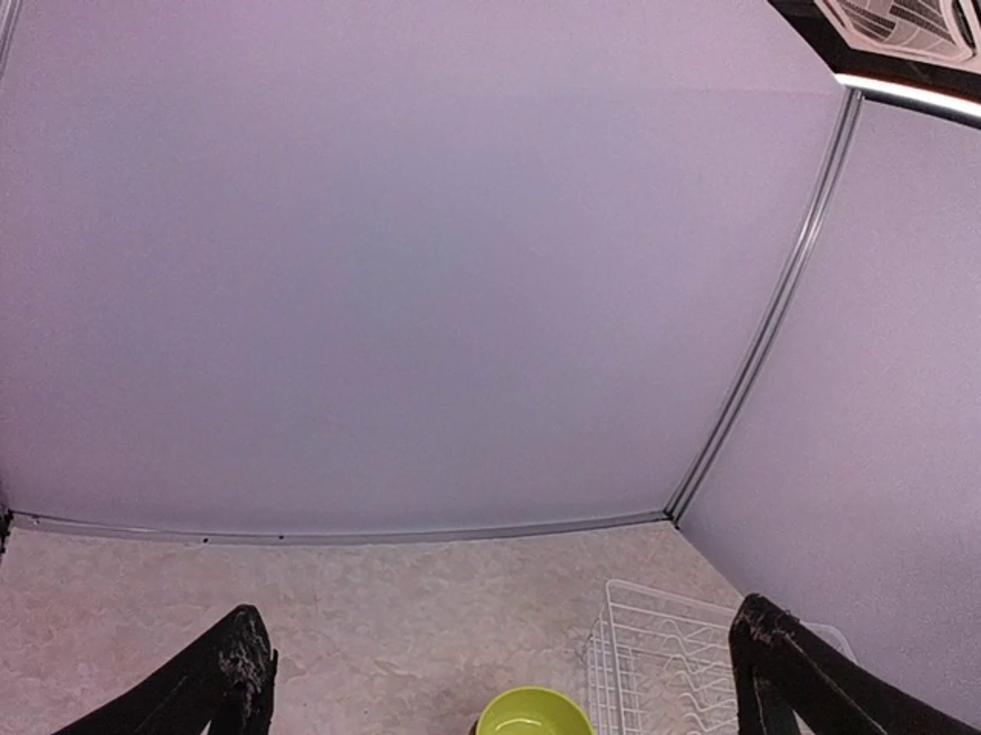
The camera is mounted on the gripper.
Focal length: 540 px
> Along the gripper's forward direction, how far do the fingertips have left to the lime green bowl at (526, 711)? Tell me briefly.
Close to 0.194 m.
> lateral delta fingertips to the lime green bowl at (526, 711)
Tell me briefly.
That's 0.033 m to the right.
